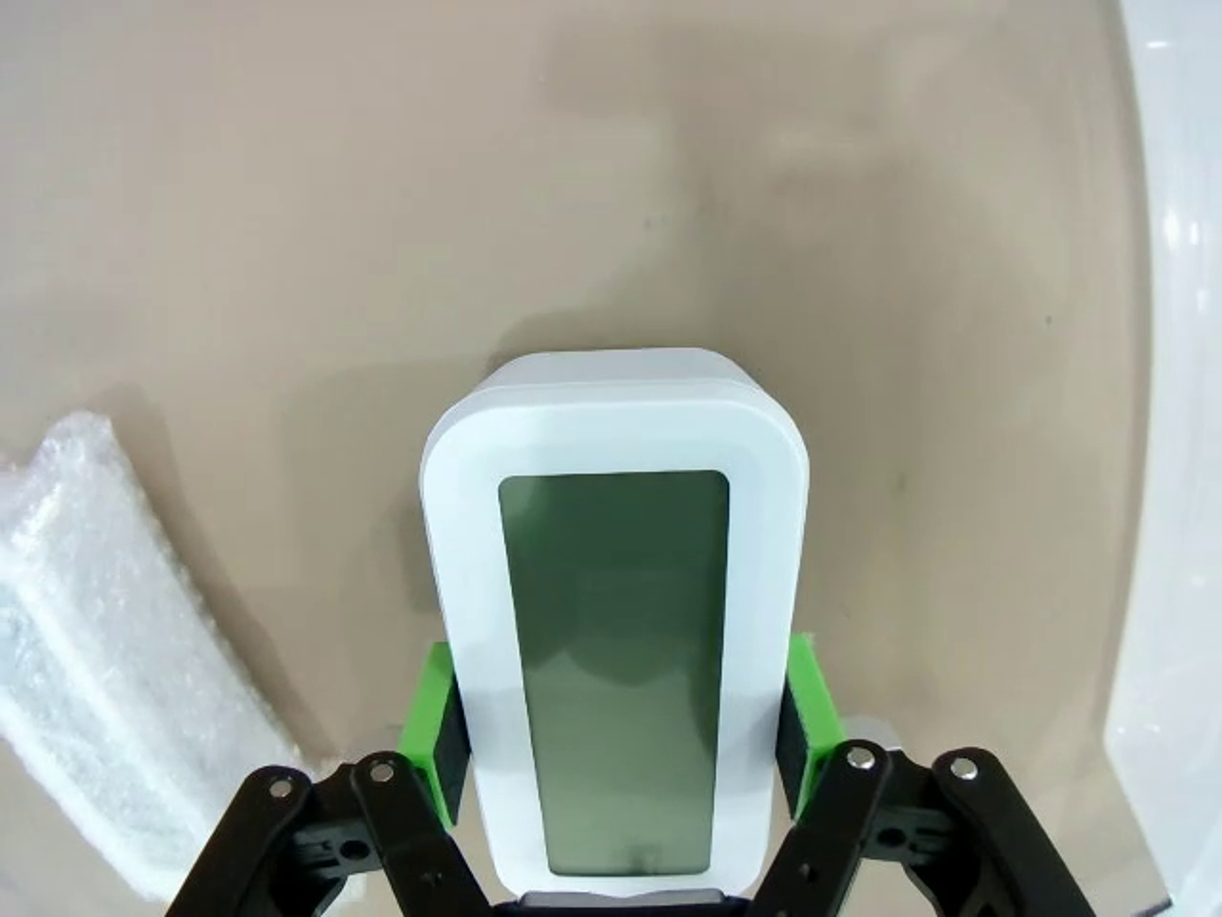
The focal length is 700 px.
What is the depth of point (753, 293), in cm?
15.6
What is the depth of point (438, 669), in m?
0.13
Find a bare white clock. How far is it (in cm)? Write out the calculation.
Position in the image: (611, 574)
Opposite edges: (445, 622), (789, 622)
Apparent span = 789 - 445 = 344 px
Actual span ~ 6.0 cm
Depth = focal length * actual span / apparent span = 700 * 6.0 / 344 = 12.2 cm
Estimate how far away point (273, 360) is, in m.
0.16
